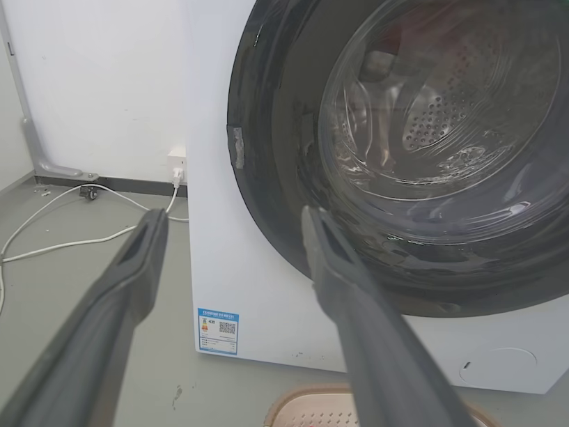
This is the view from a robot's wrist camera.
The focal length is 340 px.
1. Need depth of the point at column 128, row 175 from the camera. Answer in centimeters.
About 111.9cm.
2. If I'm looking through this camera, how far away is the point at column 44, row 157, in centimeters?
It's 107.5cm away.
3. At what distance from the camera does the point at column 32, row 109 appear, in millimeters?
Close to 976mm.
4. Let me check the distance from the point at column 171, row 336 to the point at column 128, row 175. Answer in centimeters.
I get 65.0cm.
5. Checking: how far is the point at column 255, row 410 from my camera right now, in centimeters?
About 58.6cm from the camera.
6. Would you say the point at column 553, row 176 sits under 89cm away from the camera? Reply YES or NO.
YES.
